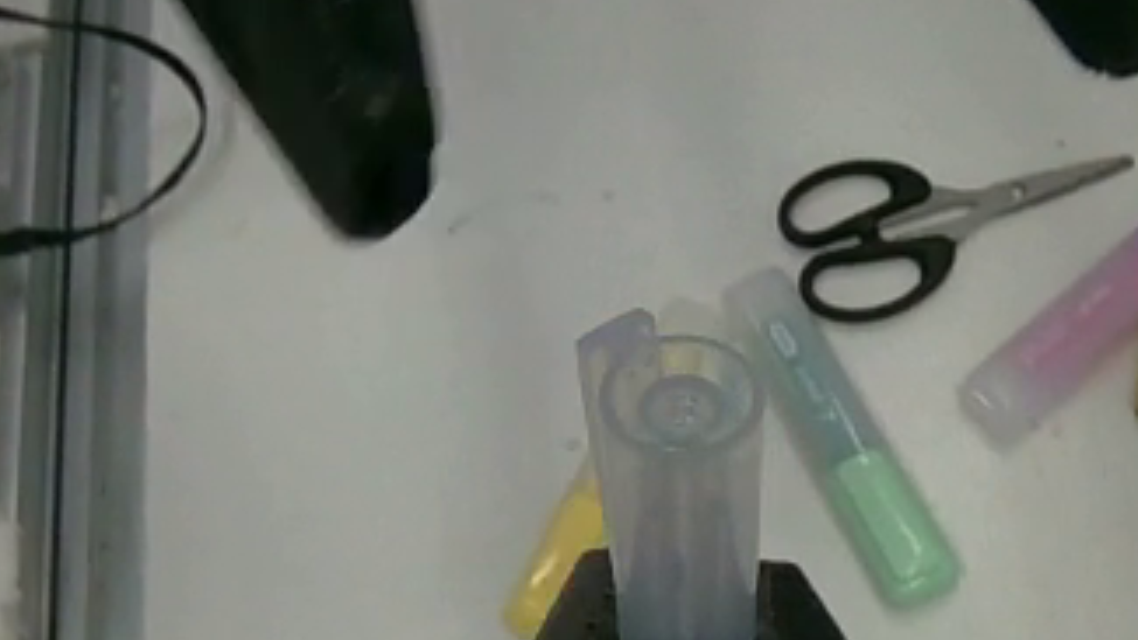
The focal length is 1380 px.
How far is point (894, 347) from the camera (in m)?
0.439
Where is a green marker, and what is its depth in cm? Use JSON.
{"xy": [901, 543], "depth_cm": 39.6}
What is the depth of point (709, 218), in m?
0.468
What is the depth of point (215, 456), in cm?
46.0
